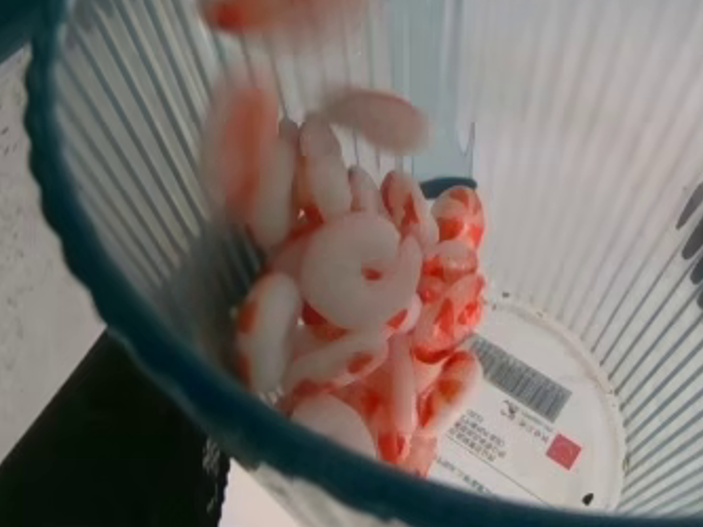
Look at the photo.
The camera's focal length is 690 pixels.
depth from camera for the point at x=3, y=85
Report lengths in metres. Answer: Roughly 0.258m.
Estimate how far from the lens the point at x=7, y=93 is. Report lengths in metres. Answer: Roughly 0.262m.
depth from camera for the point at x=79, y=308
Report lengths in metres. Answer: Roughly 0.424m.
Tell me the distance from the viewpoint to the point at x=17, y=391. Report lengths in metres. Answer: Roughly 0.405m.
